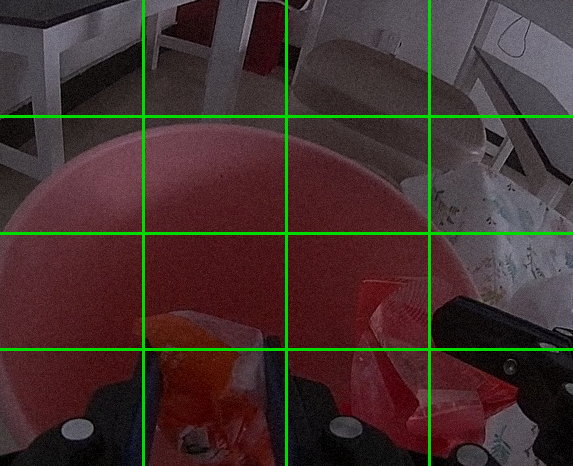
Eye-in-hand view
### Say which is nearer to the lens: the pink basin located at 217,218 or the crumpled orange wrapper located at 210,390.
The crumpled orange wrapper.

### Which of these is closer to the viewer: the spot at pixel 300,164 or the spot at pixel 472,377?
The spot at pixel 472,377.

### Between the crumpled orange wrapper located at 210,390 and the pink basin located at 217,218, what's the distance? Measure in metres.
0.165m.

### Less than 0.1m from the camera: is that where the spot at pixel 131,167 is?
No.

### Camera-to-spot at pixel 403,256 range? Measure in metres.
0.235m.

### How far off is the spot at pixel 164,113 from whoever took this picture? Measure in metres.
1.257m.

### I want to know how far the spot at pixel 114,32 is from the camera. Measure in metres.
1.195m.

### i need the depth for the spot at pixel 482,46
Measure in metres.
1.319m.

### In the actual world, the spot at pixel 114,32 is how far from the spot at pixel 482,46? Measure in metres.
1.290m.

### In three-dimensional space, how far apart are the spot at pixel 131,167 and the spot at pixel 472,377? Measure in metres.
0.186m.

